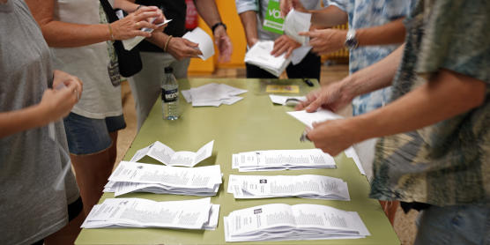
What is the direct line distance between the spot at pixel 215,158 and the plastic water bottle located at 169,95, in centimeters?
About 31.3 cm
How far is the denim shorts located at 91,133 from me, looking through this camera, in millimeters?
About 1567 mm
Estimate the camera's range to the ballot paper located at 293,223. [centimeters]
About 110.1 cm
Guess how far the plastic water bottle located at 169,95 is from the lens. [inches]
About 61.1 in
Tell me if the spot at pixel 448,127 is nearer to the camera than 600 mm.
Nope
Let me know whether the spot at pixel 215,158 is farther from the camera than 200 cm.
Nope
